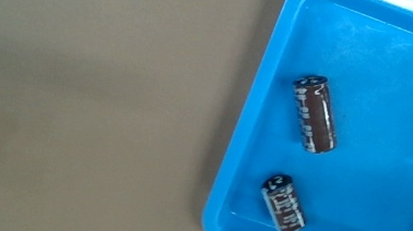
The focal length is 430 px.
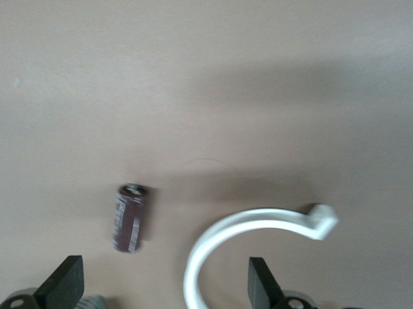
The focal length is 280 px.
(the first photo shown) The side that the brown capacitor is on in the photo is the right.
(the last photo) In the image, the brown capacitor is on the left.
